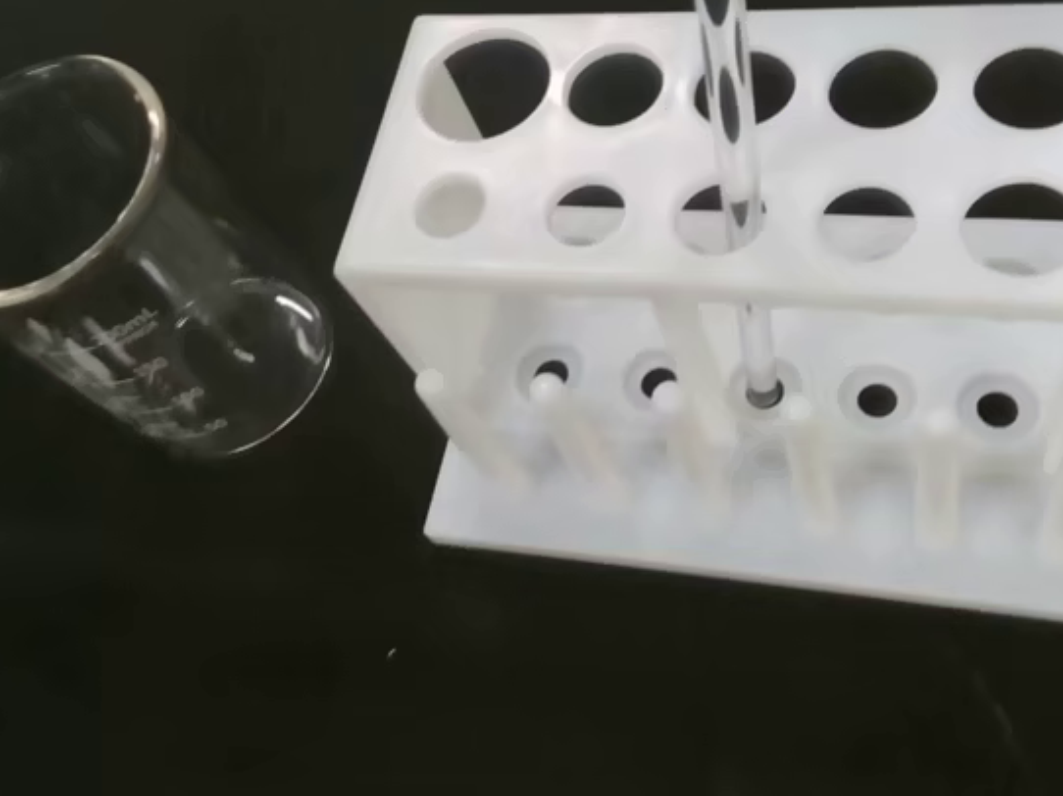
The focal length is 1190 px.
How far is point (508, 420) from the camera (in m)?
0.315
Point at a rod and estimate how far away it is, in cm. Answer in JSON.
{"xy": [728, 46], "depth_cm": 19.5}
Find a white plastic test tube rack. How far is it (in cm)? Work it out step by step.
Position in the image: (999, 432)
Opposite edges: (784, 12), (784, 583)
Span in the image = 583 - 12 = 571 px
Physical span ~ 13.2 cm
Distance = focal length * physical span / span in the image = 1190 * 13.2 / 571 = 27.5 cm
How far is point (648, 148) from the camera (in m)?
0.250
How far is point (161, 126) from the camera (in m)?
0.271
